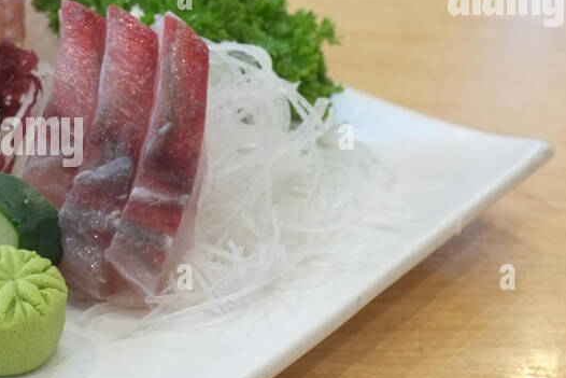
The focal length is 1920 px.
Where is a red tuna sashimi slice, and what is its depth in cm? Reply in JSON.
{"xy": [109, 153], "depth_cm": 47.6}
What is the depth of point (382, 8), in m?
0.658
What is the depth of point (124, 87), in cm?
47.6
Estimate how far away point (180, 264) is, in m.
0.474
